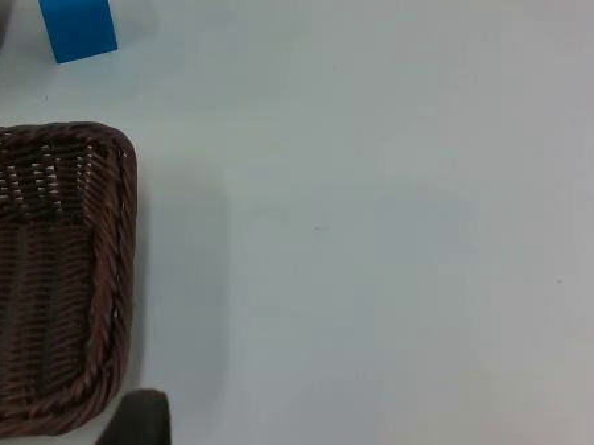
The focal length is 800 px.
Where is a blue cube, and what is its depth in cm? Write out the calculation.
Location: (75, 9)
Opposite edges: (44, 20), (109, 3)
Size in the image = √((109 - 44)² + (20 - 3)²) = 67 px
True size ≈ 4.9 cm
Depth = focal length · true size / size in the image = 800 · 4.9 / 67 = 58.5 cm
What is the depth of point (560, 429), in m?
0.399
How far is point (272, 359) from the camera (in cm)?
43.9
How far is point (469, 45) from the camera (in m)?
0.588
